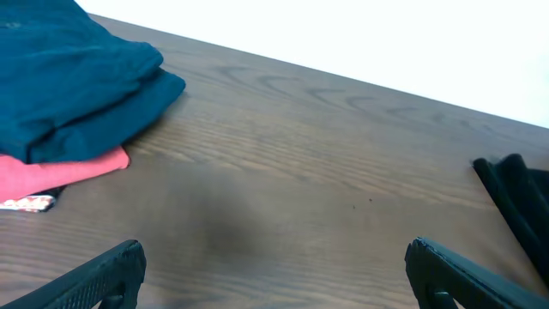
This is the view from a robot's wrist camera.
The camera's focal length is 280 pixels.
Is a red garment visible?
Yes

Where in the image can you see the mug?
I can't tell, because I don't see any mug.

